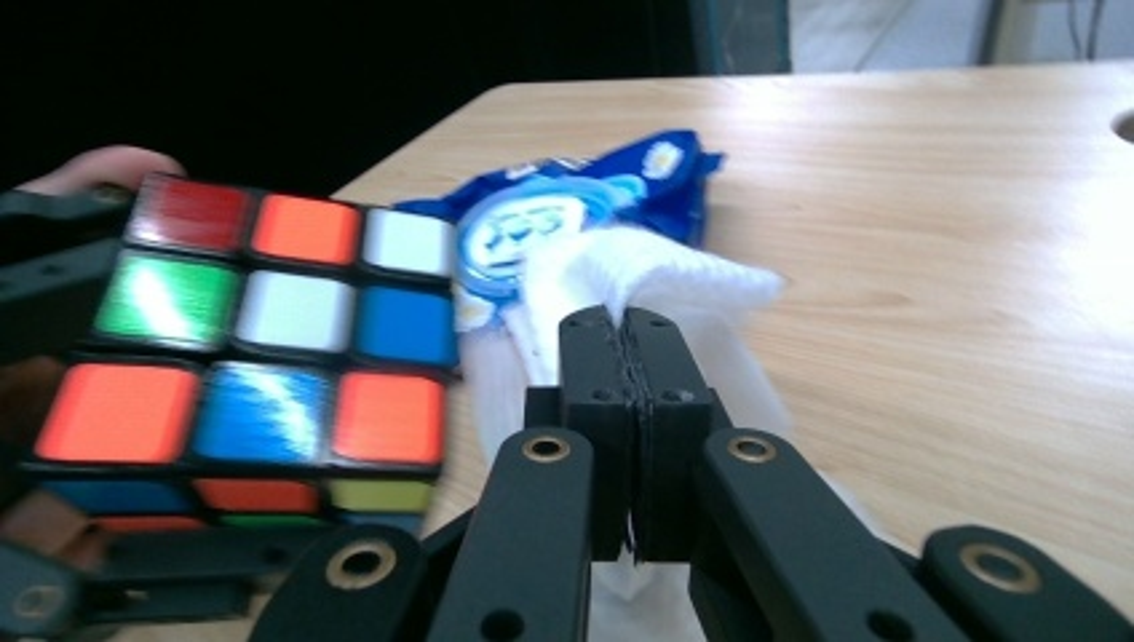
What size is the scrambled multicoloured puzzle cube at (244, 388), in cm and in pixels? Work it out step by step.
True span ≈ 6.0 cm
Endpoints: (224, 523), (274, 193)
Apparent span = √((274 - 224)² + (523 - 193)²) = 334 px
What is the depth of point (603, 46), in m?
1.35
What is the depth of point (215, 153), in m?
0.91
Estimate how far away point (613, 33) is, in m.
1.33
